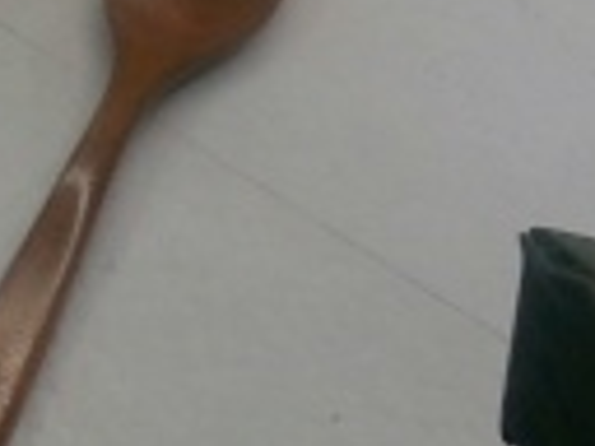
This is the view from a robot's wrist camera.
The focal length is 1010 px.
the spot at pixel column 346, row 141 camera range - 220 mm.
depth reading for the brown wooden spoon @ column 90, row 164 - 197 mm.
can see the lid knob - No.
